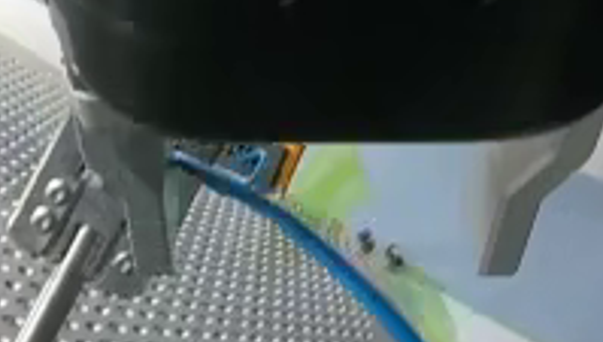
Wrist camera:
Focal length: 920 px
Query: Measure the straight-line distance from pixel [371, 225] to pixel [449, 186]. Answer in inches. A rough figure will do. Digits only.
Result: 6
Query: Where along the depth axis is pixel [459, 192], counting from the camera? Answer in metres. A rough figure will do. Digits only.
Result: 1.09
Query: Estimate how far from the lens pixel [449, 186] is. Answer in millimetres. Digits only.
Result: 1095
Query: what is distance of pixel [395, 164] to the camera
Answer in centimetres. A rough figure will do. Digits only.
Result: 107
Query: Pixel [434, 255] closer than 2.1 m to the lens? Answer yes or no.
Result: yes
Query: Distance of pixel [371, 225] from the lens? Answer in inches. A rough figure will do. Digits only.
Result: 38
